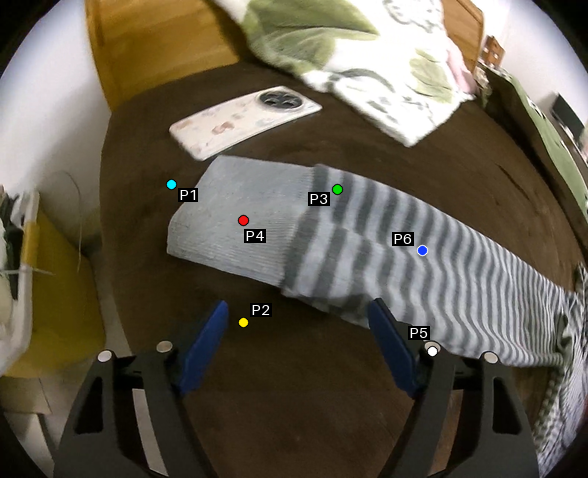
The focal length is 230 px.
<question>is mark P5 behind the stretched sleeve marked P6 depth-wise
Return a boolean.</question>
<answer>False</answer>
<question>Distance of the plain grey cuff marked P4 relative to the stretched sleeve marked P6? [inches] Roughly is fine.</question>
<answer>5</answer>
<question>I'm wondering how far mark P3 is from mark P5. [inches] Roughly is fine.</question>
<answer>4</answer>
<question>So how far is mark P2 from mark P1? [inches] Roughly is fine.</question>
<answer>4</answer>
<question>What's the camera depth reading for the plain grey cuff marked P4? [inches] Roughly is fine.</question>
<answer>5</answer>
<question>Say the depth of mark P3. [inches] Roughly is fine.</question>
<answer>5</answer>
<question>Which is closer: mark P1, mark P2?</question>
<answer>mark P2</answer>
